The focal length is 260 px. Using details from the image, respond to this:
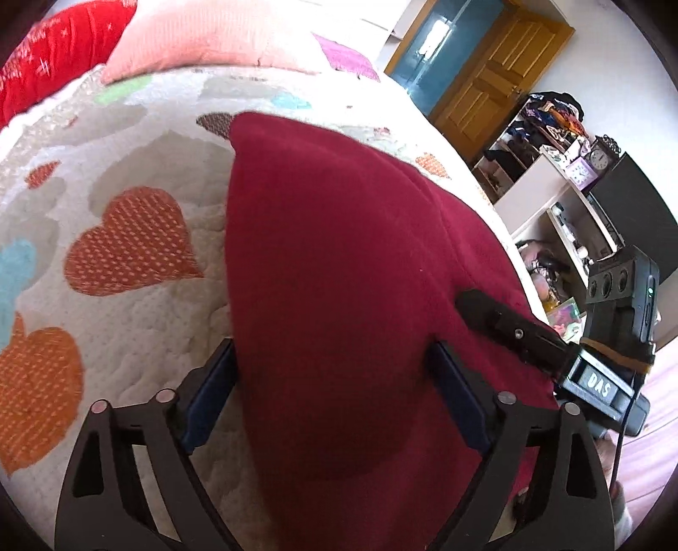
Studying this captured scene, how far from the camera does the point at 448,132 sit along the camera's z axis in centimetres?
232.7

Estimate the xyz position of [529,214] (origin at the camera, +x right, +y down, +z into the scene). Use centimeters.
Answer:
(111.8, -36.6, 117.1)

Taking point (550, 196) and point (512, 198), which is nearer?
point (550, 196)

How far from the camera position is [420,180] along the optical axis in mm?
171

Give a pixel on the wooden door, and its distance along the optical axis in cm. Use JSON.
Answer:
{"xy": [487, 88], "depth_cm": 175.1}

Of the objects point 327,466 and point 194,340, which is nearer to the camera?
point 327,466

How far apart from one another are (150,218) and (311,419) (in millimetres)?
150

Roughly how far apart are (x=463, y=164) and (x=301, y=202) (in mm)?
429

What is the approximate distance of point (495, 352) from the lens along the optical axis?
0.115 metres

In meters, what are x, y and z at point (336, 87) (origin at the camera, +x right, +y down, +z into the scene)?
(0.002, -0.351, 0.391)

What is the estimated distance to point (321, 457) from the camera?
83 millimetres

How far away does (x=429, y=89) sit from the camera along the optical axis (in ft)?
7.866

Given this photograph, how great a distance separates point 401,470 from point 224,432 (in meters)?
0.079

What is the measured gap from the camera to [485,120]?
185.7cm

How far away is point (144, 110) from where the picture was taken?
188 millimetres

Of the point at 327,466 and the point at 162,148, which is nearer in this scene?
the point at 327,466

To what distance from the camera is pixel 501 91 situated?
1592 millimetres

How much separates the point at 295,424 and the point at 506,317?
0.353 feet
